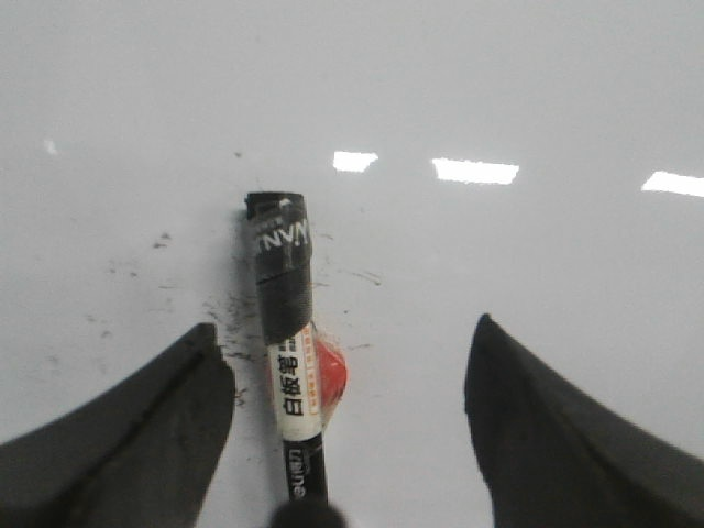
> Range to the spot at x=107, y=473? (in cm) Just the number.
6.7
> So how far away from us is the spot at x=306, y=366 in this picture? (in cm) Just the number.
18.0
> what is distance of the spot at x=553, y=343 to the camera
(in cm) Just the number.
21.7
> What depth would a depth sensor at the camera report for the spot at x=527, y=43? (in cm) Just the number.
19.9
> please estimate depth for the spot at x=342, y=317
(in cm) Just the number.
20.6
